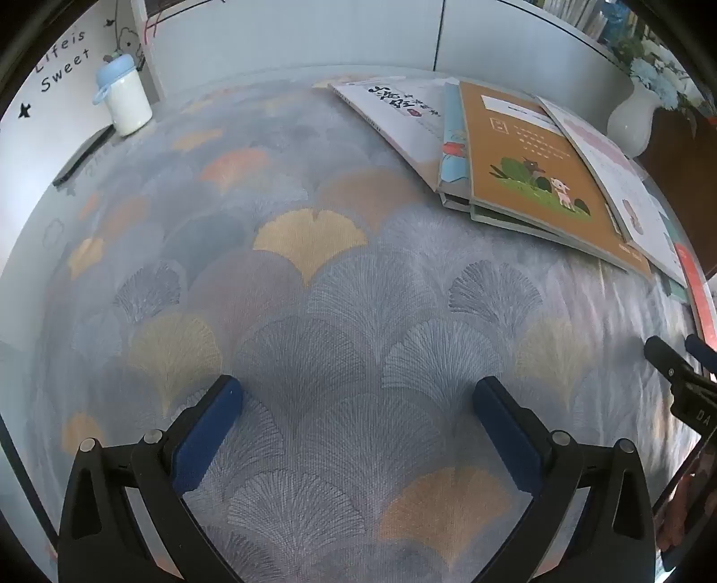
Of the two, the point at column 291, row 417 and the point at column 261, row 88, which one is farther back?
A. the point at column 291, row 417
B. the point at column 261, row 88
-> B
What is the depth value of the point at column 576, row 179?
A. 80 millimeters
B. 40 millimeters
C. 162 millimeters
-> C
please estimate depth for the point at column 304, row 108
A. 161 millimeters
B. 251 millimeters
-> B
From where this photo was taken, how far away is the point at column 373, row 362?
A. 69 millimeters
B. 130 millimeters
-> B
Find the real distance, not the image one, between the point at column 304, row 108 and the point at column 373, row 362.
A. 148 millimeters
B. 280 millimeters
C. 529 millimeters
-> B
